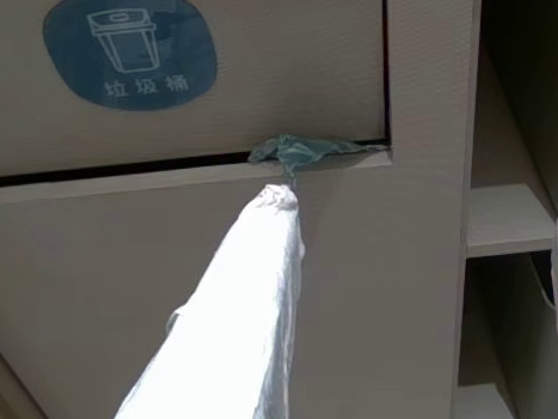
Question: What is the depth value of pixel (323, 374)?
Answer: I'd estimate 752mm.

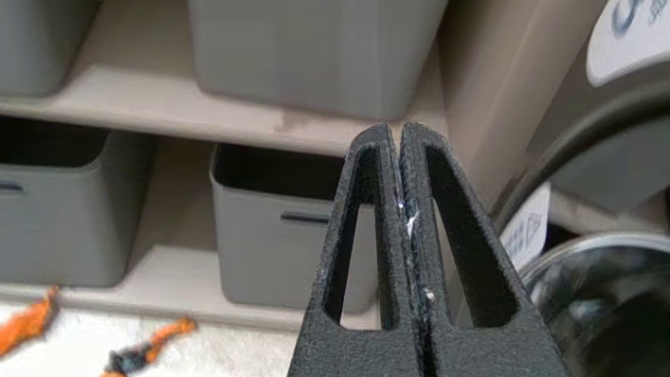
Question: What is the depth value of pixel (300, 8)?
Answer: I'd estimate 551mm.

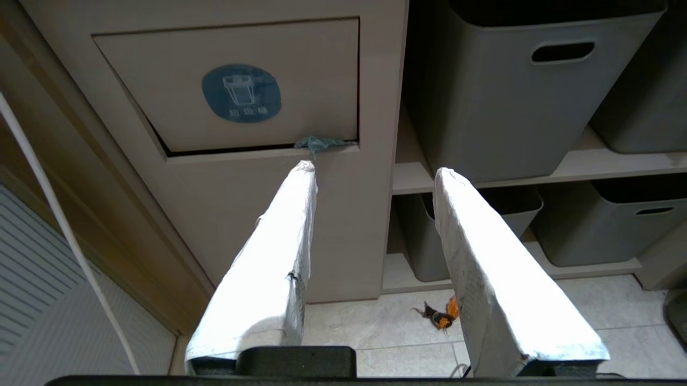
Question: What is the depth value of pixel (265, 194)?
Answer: I'd estimate 610mm.

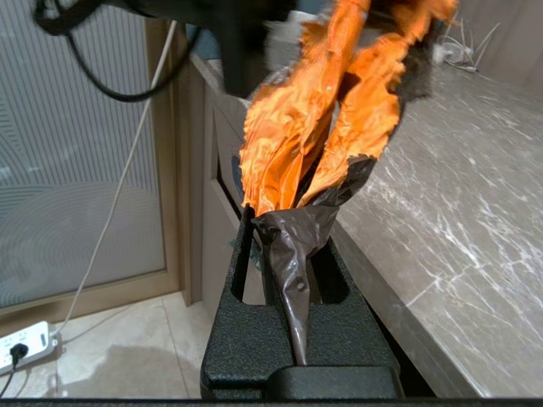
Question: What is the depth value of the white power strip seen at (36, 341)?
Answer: I'd estimate 939mm.

